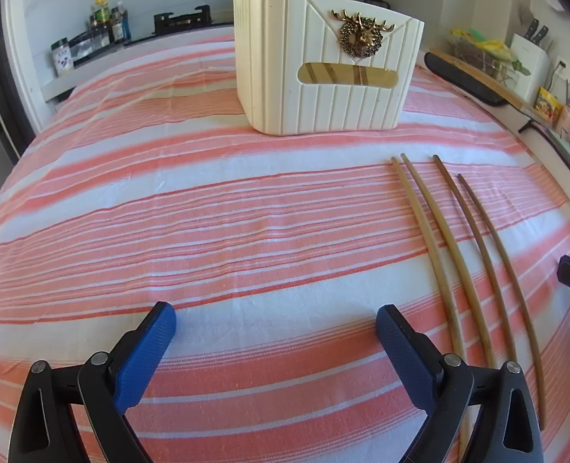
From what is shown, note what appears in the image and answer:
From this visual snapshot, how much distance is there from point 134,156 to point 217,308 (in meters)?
0.156

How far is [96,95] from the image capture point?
31.1 cm

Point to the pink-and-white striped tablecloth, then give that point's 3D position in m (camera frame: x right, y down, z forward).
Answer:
(195,221), at (-0.053, -0.006, 0.141)

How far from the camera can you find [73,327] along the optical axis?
0.092 meters

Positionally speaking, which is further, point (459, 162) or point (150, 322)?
point (459, 162)

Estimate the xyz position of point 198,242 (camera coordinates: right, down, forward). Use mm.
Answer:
(-47, 6, 132)

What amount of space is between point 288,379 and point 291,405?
0.012 m

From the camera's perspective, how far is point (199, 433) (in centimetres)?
7.4

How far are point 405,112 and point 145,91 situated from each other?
1.179 ft

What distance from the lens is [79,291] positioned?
0.106 m

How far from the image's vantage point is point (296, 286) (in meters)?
0.120

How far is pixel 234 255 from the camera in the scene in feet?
0.421

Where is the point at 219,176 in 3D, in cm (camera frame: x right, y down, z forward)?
(-4.5, -3.8, 16.5)

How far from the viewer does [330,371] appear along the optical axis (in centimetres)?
9.5

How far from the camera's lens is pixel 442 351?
0.098m

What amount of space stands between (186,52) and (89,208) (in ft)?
1.506

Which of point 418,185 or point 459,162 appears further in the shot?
point 459,162

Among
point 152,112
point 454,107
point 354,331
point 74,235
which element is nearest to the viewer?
point 354,331
